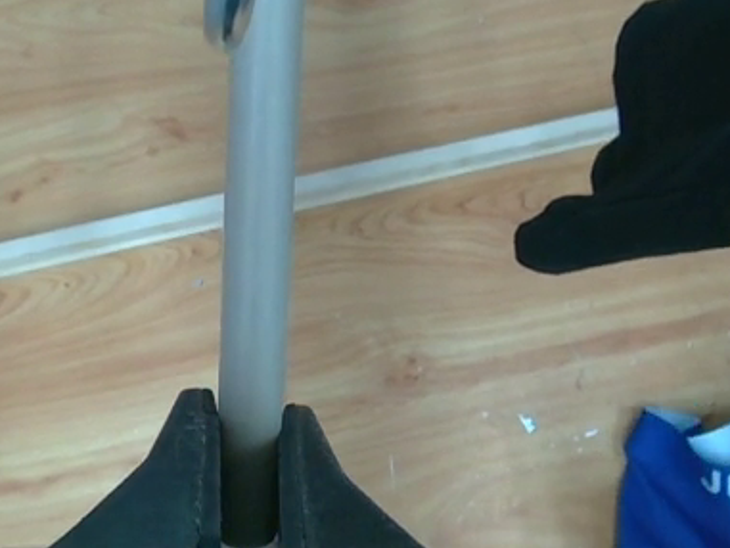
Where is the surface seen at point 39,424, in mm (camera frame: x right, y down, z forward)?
(-210, 97, 508)

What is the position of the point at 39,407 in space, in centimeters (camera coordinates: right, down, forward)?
(-21.0, 8.6, 51.0)

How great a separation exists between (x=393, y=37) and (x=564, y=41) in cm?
11.7

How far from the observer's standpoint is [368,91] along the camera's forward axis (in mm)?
570

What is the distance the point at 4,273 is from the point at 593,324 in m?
0.384

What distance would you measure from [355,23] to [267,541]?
50.2 cm

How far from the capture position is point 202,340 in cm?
53.0

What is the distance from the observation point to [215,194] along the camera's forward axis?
0.502 m

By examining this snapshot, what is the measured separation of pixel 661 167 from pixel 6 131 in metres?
0.439

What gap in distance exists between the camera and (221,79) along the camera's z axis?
55.8 cm

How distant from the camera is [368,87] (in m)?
0.571

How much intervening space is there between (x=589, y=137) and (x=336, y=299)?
19.4 centimetres

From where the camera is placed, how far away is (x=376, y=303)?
549 mm

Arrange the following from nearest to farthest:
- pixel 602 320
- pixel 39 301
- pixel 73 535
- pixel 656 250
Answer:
1. pixel 73 535
2. pixel 656 250
3. pixel 39 301
4. pixel 602 320

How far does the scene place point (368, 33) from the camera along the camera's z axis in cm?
57.6

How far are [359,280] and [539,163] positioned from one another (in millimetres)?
146

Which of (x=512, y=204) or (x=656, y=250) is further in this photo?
(x=512, y=204)

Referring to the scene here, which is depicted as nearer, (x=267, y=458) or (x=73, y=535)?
(x=73, y=535)

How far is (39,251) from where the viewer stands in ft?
1.579

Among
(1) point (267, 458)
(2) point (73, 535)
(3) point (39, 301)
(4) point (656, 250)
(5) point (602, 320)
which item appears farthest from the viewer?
(5) point (602, 320)

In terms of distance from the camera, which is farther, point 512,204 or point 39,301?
point 512,204

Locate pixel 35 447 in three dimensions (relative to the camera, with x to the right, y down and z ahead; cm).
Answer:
(-21.2, 11.1, 50.5)

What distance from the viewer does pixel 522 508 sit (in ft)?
1.772
